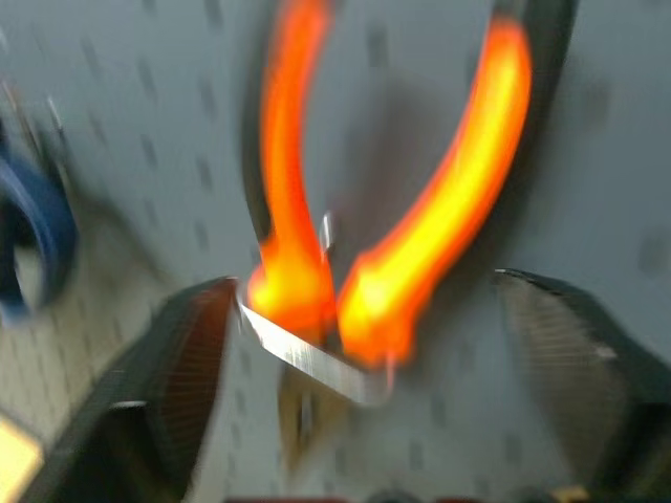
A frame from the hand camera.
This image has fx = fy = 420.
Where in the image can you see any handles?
(288, 215)
